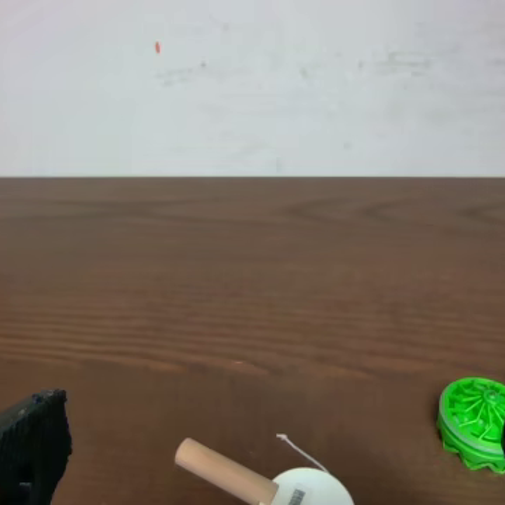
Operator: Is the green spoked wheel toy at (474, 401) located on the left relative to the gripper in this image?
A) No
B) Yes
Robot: A)
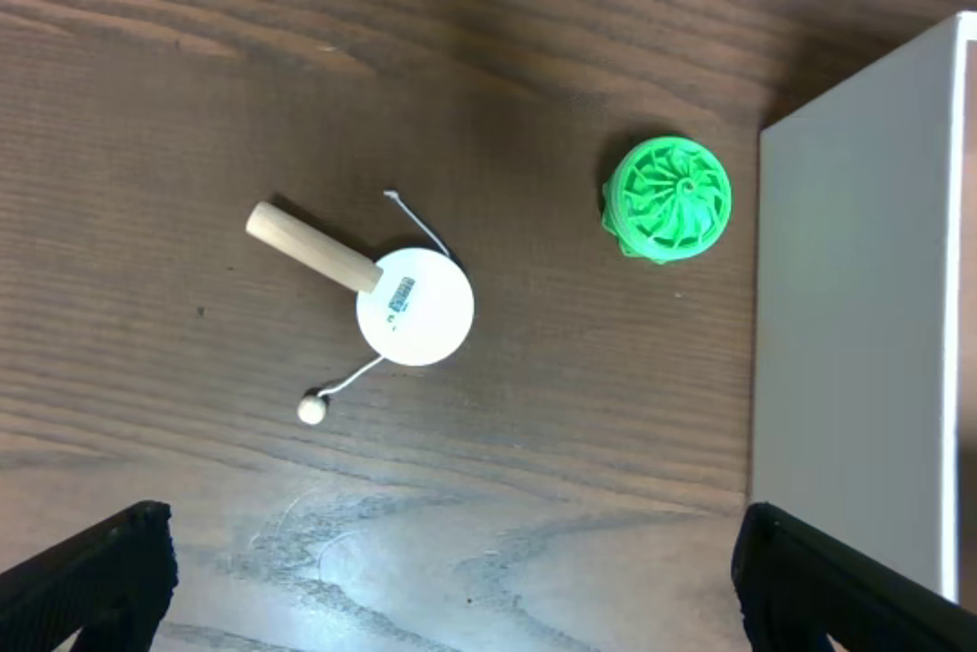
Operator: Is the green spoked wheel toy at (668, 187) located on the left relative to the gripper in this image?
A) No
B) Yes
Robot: A)
